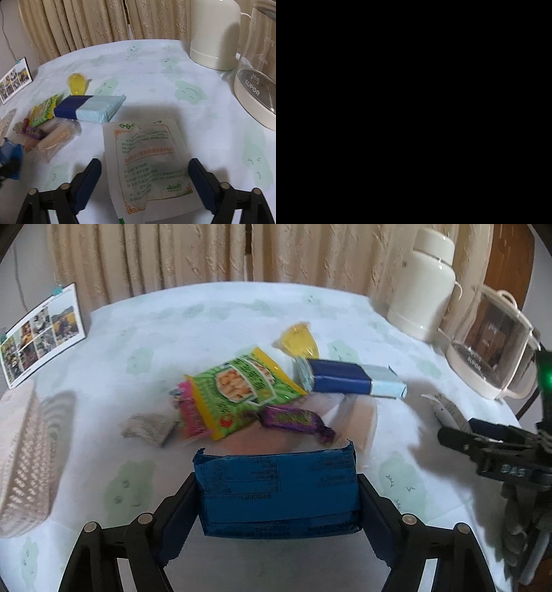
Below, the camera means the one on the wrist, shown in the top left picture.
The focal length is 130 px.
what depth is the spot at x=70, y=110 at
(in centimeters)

17.1 centimeters.

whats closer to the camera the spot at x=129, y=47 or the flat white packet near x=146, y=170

The flat white packet near x=146, y=170.

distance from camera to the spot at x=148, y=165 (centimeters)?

10.5 centimeters.

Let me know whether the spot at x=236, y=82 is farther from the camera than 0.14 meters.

Yes.

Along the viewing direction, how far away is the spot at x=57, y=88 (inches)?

11.5 inches.

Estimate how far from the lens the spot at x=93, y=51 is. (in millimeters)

407 millimeters.

